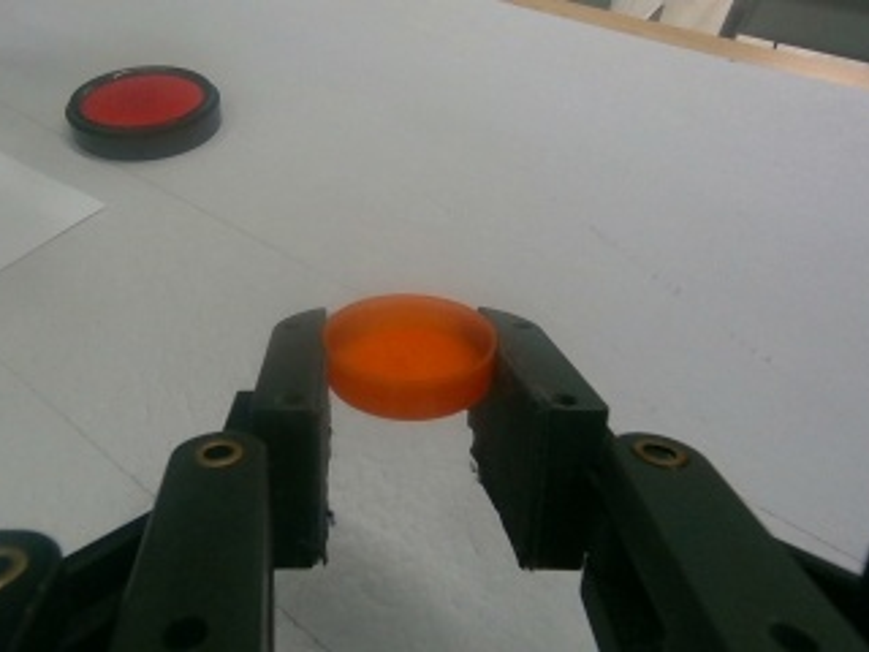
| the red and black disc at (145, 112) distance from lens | 0.262 m |
